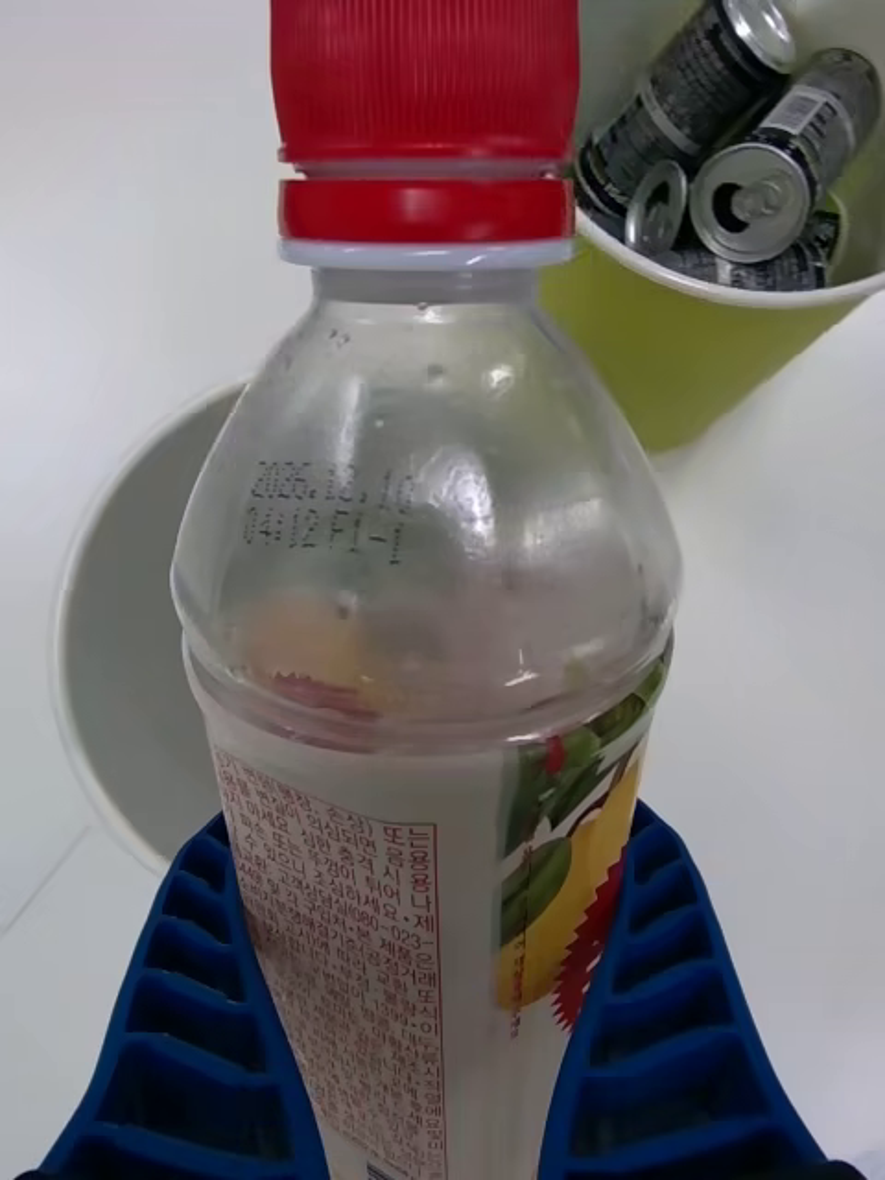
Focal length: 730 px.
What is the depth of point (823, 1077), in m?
0.431
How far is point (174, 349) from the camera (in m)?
0.517
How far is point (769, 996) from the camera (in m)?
0.440
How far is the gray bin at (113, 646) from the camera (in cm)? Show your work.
Physical size ~ 13.8 cm
Edge pixels: (131, 830), (152, 443)
Size in pixels = sqrt((152 - 131)**2 + (830 - 443)**2) = 388 px
Depth = focal length * physical size / size in pixels = 730 * 13.8 / 388 = 26.0 cm
